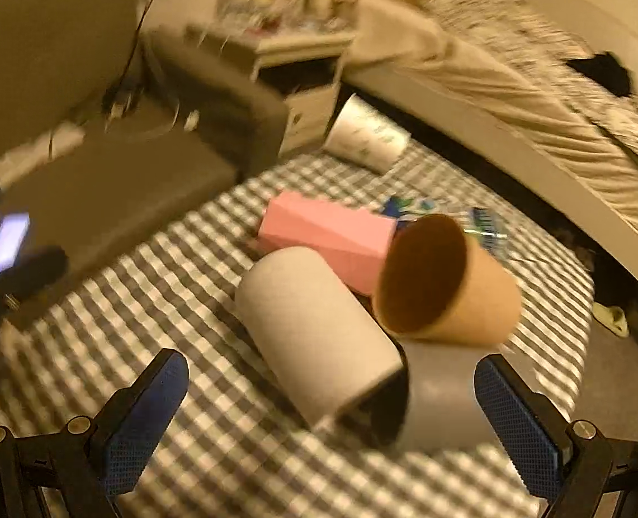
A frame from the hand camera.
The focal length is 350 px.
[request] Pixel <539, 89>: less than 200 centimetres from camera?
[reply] yes
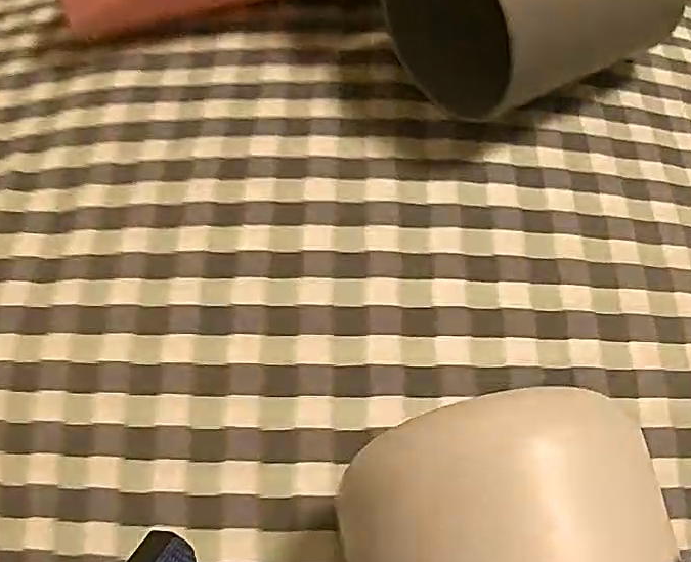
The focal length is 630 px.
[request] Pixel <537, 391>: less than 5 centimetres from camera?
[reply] no
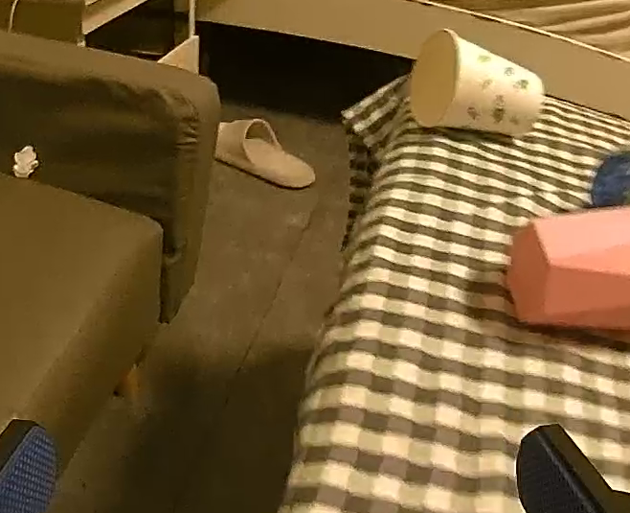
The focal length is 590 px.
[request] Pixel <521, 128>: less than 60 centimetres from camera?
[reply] yes
